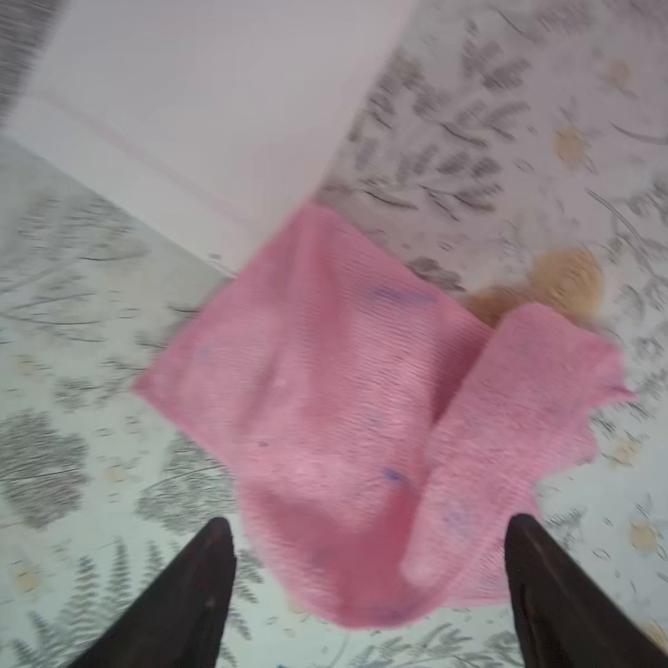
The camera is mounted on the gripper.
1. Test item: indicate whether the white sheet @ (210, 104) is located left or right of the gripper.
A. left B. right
A
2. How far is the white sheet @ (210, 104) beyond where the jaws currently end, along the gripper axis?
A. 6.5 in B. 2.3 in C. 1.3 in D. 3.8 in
A
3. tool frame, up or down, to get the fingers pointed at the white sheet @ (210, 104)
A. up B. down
A
